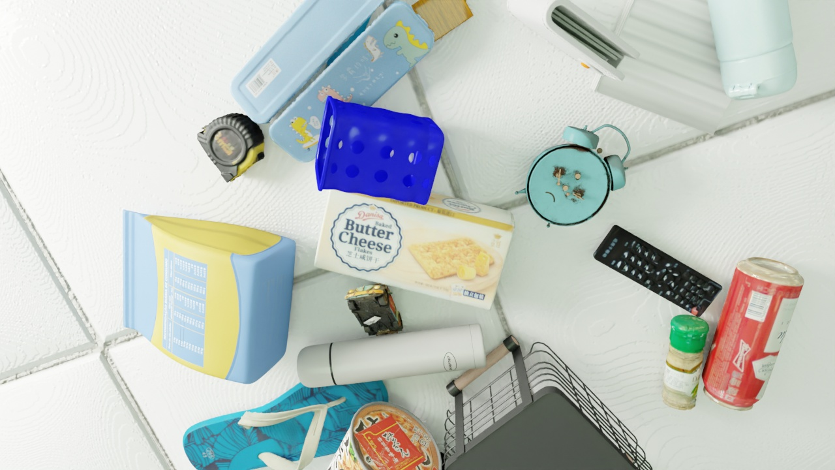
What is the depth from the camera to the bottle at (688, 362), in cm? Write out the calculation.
Opposite edges: (691, 315), (679, 409)
Real size across the line of sight ~ 11.3 cm
Size in the image = sqrt((691 - 679)**2 + (409 - 315)**2) = 95 px
Focal length ~ 600 px
Distance = focal length * real size / size in the image = 600 * 11.3 / 95 = 71.4 cm
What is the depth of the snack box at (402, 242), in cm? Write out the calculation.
Opposite edges: (323, 217), (504, 261)
Real size across the line of sight ~ 21.0 cm
Size in the image = sqrt((504 - 323)**2 + (261 - 217)**2) = 186 px
Distance = focal length * real size / size in the image = 600 * 21.0 / 186 = 67.7 cm
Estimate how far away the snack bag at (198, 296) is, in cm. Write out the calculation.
Opposite edges: (123, 294), (292, 294)
Real size across the line of sight ~ 19.6 cm
Size in the image = 292 - 123 = 169 px
Distance = focal length * real size / size in the image = 600 * 19.6 / 169 = 69.6 cm
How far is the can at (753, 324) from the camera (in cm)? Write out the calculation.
Opposite edges: (774, 260), (726, 406)
Real size across the line of sight ~ 17.5 cm
Size in the image = sqrt((774 - 726)**2 + (406 - 260)**2) = 154 px
Distance = focal length * real size / size in the image = 600 * 17.5 / 154 = 68.2 cm
